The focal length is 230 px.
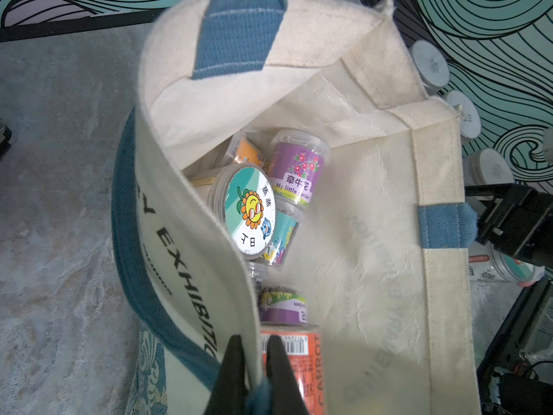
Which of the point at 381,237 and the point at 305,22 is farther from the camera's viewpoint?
the point at 381,237

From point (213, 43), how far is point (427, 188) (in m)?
0.212

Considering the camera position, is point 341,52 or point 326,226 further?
point 326,226

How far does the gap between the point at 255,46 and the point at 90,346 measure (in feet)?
0.942

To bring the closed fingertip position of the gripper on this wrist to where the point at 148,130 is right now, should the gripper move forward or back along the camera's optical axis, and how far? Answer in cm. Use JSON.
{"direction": "back", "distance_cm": 2.5}

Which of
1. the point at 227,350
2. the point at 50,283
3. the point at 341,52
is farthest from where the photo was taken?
the point at 50,283

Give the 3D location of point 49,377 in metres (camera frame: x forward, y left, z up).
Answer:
(0.194, 0.214, -0.150)

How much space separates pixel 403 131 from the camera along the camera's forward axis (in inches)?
8.90

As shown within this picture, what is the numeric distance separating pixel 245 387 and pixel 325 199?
0.236 metres

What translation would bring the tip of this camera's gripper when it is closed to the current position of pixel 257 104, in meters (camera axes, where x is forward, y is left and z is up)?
(0.057, 0.003, 0.114)

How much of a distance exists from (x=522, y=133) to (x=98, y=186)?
777 mm

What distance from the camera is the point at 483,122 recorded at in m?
0.576

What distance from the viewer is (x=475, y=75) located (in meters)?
0.550

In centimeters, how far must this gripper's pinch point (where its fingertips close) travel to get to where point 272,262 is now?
18.1

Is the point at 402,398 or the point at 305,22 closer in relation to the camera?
the point at 305,22

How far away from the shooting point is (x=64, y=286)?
0.704 feet

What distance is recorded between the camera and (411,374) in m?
0.232

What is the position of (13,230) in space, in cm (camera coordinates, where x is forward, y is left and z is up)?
(20.7, 26.6, -2.2)

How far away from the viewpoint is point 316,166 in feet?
0.902

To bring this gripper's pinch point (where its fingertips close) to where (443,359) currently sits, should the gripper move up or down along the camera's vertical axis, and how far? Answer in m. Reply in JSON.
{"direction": "down", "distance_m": 0.076}

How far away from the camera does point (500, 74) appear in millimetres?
521

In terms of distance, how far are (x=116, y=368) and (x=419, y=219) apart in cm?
32.8

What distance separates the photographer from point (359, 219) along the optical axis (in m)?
0.269

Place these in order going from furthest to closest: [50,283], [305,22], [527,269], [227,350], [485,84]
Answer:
[485,84], [527,269], [50,283], [305,22], [227,350]

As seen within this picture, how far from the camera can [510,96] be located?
0.527 meters

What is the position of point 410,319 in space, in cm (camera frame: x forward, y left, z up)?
(24.2, -13.0, -10.3)

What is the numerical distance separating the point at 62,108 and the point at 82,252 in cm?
16.5
